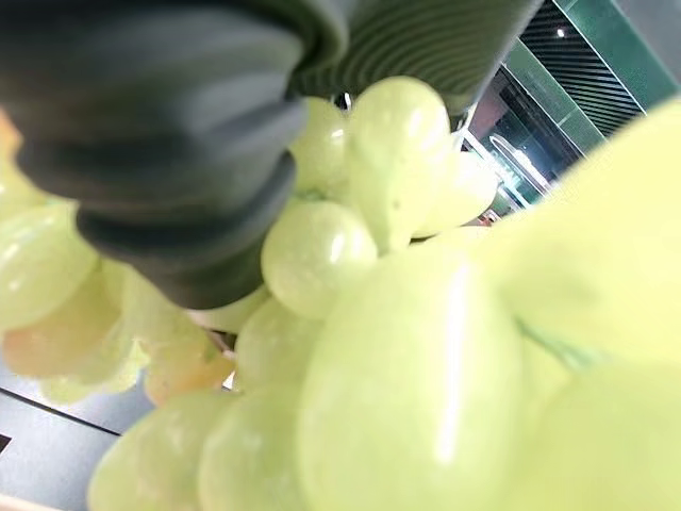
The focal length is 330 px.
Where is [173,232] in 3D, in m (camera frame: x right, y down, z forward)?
(-0.027, -0.007, 0.061)

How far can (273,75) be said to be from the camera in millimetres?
51

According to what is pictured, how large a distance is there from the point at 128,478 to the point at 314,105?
83mm

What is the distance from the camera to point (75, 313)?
0.08m

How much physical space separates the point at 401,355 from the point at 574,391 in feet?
0.10

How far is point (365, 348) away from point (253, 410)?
0.03 meters

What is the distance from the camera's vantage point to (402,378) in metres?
0.07

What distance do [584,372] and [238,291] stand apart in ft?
0.24

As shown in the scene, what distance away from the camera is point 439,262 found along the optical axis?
71mm

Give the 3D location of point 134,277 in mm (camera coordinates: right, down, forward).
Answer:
(-41, 1, 73)

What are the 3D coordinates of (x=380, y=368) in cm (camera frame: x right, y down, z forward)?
(1.2, 2.0, 6.9)

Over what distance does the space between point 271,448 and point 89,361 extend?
0.168 ft

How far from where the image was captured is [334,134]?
0.218 ft

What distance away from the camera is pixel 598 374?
2.34 inches

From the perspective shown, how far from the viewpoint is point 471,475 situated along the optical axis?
0.211 ft

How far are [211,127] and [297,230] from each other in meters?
0.03

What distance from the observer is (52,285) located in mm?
77

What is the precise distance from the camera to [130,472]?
0.225ft
